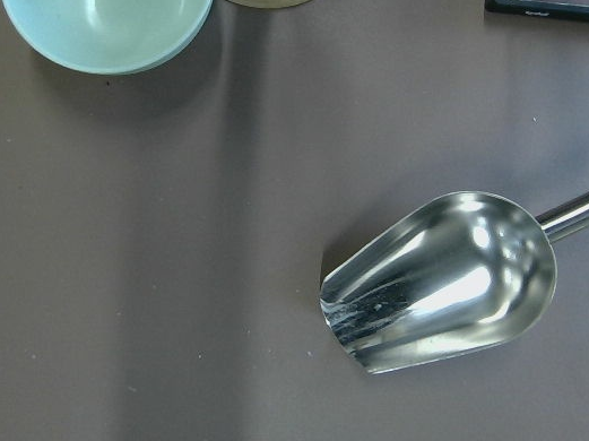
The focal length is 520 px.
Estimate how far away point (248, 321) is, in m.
0.358
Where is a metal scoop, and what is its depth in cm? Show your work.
Pixel: (457, 279)
Edge pixels: (473, 192), (512, 338)
Span in pixels = sqrt((512 - 473)**2 + (338 - 192)**2) = 151 px
True span ~ 9.3 cm
Depth = focal length * true span / span in pixels = 520 * 9.3 / 151 = 32.0 cm
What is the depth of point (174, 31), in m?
0.357
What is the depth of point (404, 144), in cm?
36.3
